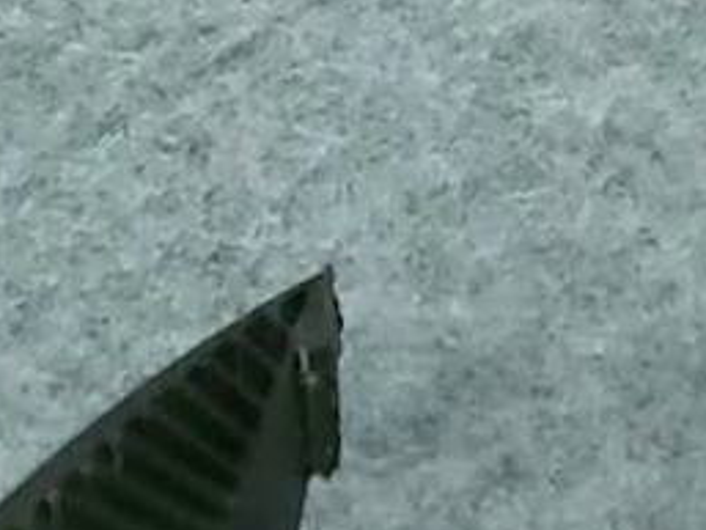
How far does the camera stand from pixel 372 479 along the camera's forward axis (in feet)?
0.478

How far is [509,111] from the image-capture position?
0.438 ft

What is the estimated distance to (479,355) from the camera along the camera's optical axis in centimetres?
14.0

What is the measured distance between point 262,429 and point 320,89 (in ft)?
0.143

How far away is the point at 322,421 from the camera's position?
0.120 m

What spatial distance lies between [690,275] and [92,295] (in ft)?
0.221

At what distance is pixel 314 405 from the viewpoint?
11.8 cm

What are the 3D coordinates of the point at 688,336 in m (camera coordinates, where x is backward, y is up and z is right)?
(-0.137, -0.008, 0.037)

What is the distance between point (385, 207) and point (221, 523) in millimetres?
50

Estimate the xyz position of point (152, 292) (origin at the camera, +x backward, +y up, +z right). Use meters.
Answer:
(-0.144, -0.003, -0.023)

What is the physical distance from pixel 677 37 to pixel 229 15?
4.9cm

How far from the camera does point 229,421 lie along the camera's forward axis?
0.108m

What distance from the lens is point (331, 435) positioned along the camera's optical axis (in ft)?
0.398

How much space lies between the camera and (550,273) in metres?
0.137

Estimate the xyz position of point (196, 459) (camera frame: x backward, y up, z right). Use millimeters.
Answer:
(-103, -16, -13)

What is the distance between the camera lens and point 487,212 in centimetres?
13.7

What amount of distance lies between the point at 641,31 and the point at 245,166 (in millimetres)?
46
